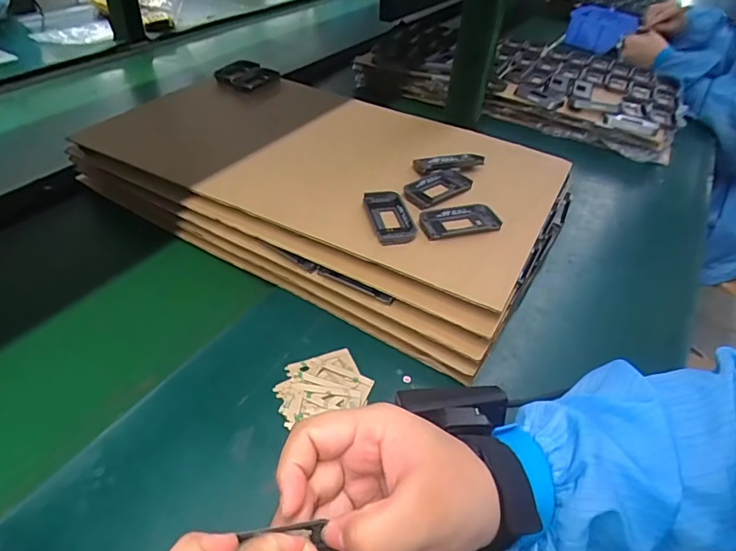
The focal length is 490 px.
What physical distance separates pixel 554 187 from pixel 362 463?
453 mm

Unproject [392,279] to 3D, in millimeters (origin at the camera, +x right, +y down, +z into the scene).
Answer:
(21, 3, 416)

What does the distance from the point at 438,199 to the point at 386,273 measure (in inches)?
4.76

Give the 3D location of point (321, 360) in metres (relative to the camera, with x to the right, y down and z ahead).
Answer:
(-0.039, 0.071, 0.403)

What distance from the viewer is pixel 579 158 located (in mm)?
715

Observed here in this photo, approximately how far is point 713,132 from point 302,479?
33.53 inches

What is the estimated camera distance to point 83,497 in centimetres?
31.0

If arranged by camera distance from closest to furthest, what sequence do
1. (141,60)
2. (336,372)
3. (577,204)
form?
1. (336,372)
2. (577,204)
3. (141,60)

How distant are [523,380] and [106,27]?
1093 millimetres

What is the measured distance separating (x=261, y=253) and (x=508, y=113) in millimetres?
505

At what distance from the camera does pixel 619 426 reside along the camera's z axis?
29.1 centimetres

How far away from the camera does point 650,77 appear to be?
81.7 centimetres

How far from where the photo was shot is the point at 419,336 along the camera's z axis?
0.406 meters

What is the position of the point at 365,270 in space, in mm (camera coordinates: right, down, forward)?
(-2, -5, 425)

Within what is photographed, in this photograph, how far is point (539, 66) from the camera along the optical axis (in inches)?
32.75

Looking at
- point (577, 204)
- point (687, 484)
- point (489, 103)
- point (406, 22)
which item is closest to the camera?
point (687, 484)

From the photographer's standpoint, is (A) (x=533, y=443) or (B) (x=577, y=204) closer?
(A) (x=533, y=443)

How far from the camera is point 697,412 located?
30.8cm

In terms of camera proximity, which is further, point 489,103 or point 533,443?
point 489,103

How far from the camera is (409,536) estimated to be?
0.716ft

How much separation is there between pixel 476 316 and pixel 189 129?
0.463 meters

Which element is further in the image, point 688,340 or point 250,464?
point 688,340

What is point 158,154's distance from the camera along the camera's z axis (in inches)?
24.86
